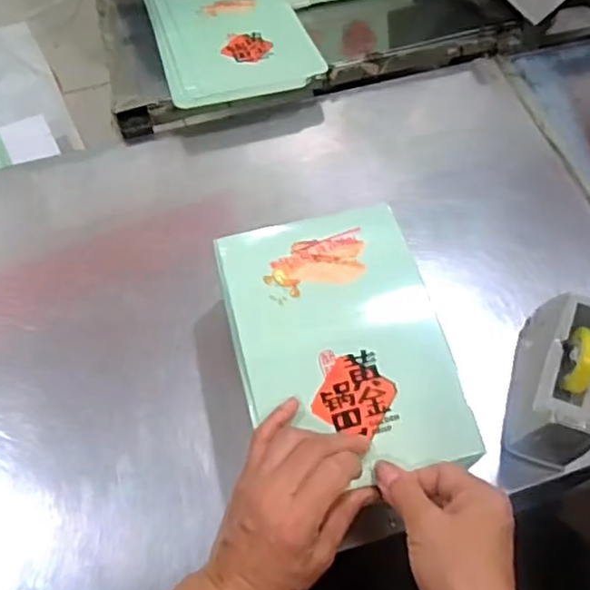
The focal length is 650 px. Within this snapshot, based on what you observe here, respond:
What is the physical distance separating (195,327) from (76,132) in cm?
95.8

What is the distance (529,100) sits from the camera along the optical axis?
0.805 metres

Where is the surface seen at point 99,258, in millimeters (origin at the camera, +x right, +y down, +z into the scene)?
(-220, -42, 723)

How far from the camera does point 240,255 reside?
0.560 m

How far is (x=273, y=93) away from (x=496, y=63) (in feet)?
1.026

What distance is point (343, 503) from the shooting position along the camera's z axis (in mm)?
473

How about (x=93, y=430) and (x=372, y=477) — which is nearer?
(x=372, y=477)

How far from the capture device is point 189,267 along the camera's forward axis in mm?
710

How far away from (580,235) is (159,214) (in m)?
0.478

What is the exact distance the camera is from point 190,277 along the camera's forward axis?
2.306ft

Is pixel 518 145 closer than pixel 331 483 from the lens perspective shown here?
No

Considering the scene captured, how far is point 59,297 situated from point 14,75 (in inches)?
40.87

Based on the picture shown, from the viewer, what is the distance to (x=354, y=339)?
526mm

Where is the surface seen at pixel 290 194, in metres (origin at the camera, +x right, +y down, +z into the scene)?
(-0.006, -0.119, 0.757)

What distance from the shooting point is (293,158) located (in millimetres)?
786

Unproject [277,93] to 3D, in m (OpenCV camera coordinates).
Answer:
(-0.022, -0.248, 0.778)

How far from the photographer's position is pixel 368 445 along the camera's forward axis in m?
0.490

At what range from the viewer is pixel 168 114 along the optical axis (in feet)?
2.513

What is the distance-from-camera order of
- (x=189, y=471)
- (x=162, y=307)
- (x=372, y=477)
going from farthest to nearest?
(x=162, y=307)
(x=189, y=471)
(x=372, y=477)

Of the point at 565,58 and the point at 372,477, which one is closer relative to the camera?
the point at 372,477

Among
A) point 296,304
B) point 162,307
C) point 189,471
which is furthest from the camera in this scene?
point 162,307

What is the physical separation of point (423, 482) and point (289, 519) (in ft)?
0.343

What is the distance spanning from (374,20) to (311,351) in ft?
2.366
